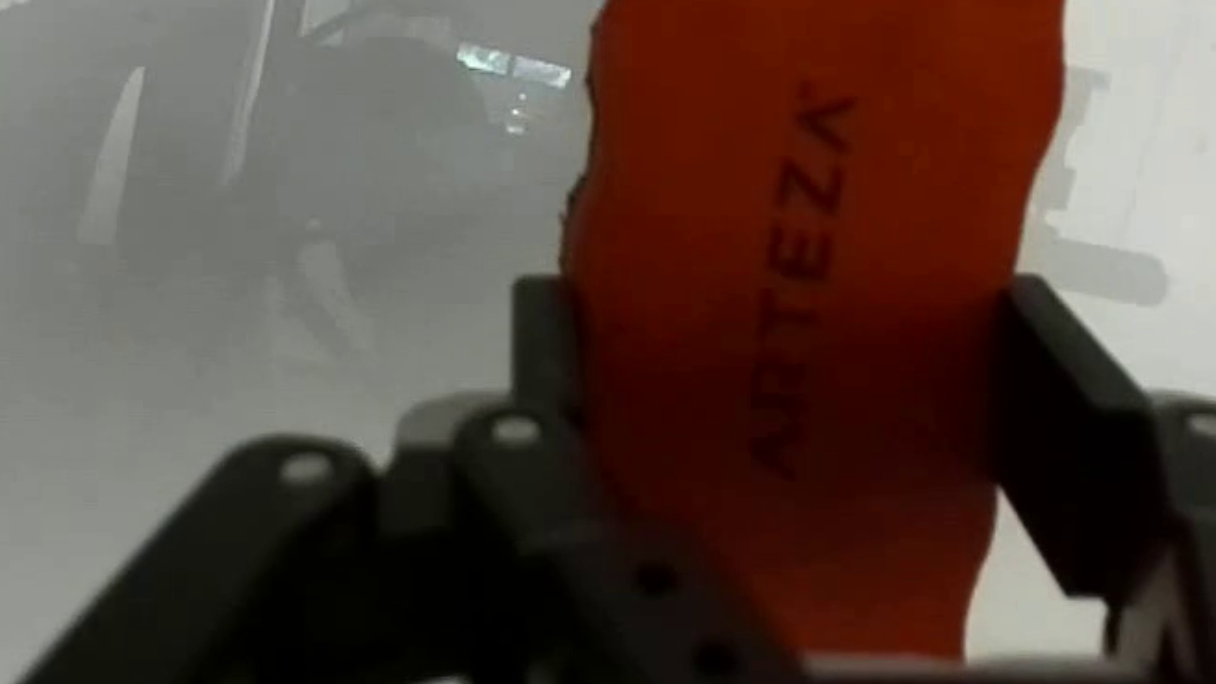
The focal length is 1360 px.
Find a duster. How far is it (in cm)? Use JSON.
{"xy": [833, 221], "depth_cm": 15.6}
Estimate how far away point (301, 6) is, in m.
0.294
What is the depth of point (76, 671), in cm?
9.3
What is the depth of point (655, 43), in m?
0.154
